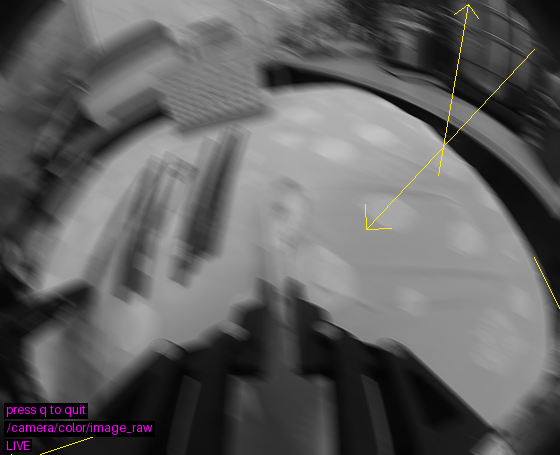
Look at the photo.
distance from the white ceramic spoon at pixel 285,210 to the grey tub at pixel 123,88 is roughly 30 inches
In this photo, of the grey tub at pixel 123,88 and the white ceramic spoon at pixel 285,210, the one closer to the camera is the white ceramic spoon.
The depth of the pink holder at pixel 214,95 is 12 inches.
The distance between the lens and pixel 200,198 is 9 inches.
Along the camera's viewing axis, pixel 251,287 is 6 inches out.
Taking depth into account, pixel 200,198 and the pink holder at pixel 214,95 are 8 inches apart.
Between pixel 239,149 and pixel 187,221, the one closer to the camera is pixel 187,221.
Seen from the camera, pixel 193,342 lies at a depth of 5 inches.
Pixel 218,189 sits 9 inches from the camera.
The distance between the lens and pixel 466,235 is 6 inches.
